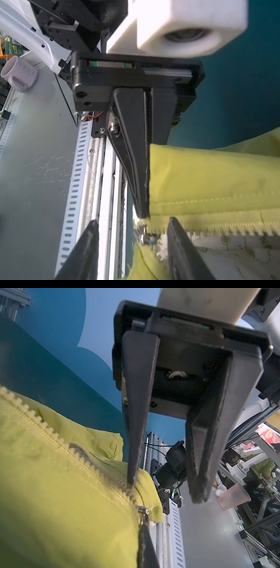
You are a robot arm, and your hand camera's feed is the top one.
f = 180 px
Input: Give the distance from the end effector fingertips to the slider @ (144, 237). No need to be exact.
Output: Around 2 centimetres, I'd say.
